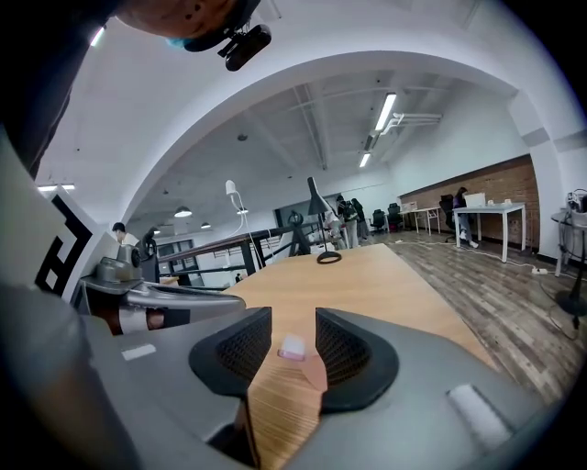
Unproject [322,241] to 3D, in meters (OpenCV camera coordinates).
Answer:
(0.386, 0.058, 1.827)

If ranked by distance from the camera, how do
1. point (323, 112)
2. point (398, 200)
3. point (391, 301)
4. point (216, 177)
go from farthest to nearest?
point (398, 200) > point (216, 177) > point (323, 112) > point (391, 301)

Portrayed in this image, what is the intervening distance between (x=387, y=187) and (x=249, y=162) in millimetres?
5113

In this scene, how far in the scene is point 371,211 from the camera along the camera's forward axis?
5.10m

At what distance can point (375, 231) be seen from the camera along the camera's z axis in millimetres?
5196

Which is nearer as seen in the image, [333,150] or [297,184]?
[333,150]

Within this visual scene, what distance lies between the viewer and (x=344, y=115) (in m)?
2.49

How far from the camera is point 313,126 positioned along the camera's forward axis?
109.59 inches

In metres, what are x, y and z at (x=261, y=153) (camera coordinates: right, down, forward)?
(-0.881, -2.336, 3.472)

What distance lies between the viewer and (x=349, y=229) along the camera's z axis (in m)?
3.57

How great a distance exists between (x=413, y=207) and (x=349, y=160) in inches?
115.21

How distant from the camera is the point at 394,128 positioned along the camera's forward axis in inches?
95.33

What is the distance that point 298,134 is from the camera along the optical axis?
10.281ft

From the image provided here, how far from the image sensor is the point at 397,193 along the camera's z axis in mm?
4474

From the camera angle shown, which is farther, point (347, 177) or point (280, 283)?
point (347, 177)

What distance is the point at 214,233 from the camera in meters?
5.43

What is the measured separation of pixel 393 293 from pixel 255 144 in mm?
3872

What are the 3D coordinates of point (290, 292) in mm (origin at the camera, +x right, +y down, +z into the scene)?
(-11, 197, 479)

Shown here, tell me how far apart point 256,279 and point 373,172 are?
6.01m

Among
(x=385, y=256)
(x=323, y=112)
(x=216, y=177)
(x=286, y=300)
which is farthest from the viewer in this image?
(x=216, y=177)

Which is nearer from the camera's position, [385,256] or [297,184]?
[385,256]

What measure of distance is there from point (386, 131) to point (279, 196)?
4159 mm

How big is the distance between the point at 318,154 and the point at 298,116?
189.4 centimetres
